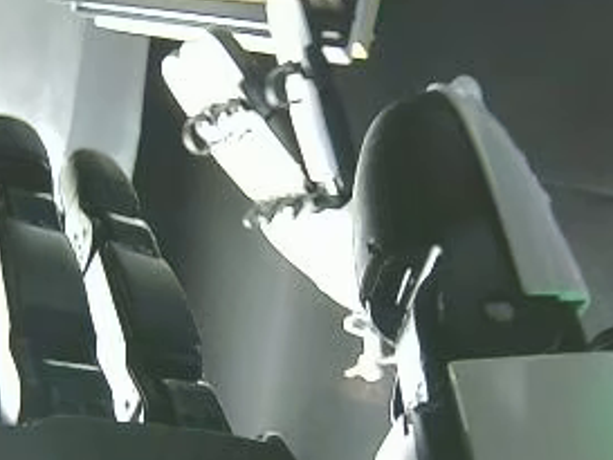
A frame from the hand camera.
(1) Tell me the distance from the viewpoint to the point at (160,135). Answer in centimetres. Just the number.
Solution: 85.0
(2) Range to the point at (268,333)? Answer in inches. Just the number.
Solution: 33.1
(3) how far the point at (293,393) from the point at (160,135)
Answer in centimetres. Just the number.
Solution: 32.1
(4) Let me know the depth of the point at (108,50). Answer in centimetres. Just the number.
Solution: 76.0
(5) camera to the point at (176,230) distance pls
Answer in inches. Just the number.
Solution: 33.4
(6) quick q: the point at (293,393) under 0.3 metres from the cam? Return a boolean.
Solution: False
